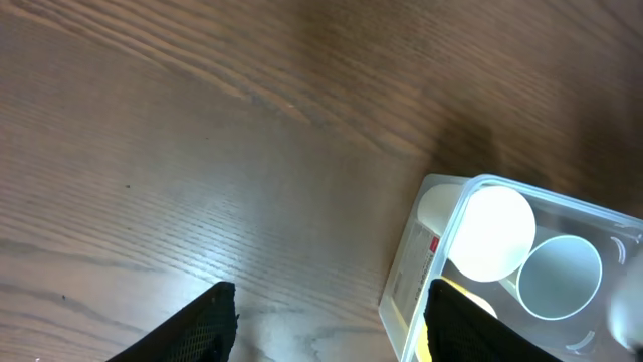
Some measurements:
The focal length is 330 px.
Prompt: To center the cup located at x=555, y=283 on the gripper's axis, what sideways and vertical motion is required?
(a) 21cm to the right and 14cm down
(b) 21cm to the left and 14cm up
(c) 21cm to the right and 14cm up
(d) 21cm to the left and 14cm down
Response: a

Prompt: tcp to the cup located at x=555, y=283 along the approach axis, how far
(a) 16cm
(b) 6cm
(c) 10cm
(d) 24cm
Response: a

